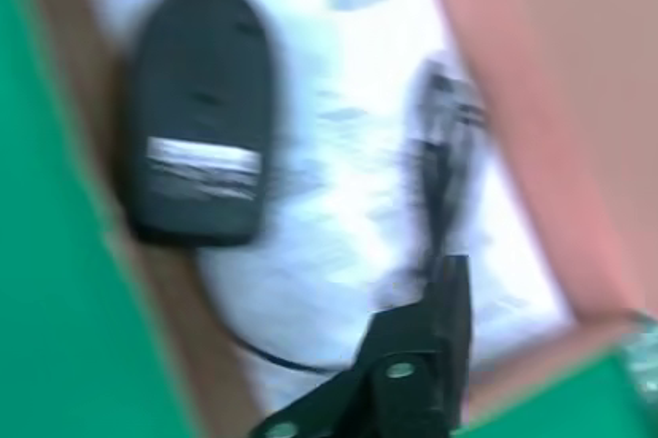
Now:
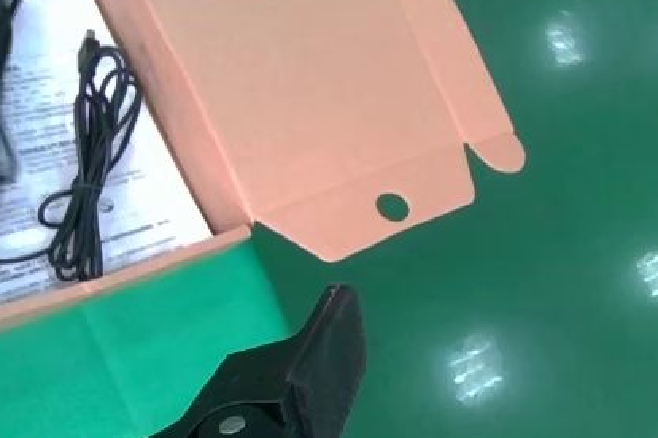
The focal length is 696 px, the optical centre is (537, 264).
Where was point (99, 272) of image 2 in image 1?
hidden
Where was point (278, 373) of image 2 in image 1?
on the gripper
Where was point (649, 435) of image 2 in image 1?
out of view
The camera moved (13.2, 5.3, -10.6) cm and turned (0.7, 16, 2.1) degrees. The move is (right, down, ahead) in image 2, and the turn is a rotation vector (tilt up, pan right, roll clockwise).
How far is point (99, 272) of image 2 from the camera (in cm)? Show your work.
In image 1: hidden, so can't triangulate
Depth by eye ≈ 40.6 cm
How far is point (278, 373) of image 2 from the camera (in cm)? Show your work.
In image 1: it moves with the camera, so can't triangulate
Depth by eye ≈ 11.3 cm
